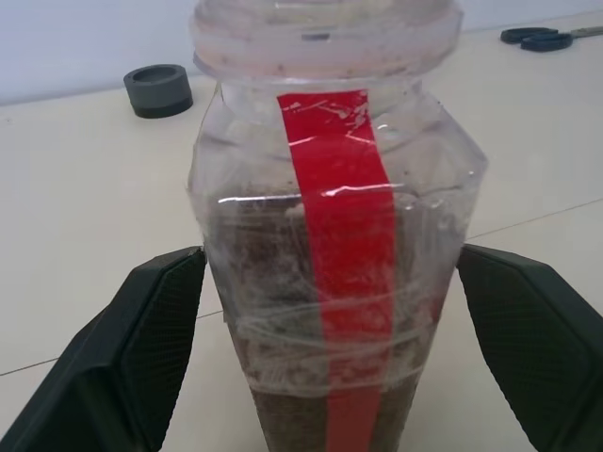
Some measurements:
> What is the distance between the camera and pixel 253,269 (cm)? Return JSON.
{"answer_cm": 7}
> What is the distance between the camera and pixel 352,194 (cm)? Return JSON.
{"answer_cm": 7}
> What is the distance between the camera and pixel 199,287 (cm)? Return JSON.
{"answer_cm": 9}
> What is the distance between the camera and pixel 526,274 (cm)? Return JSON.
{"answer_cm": 7}
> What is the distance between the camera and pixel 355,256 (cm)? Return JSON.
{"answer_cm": 7}
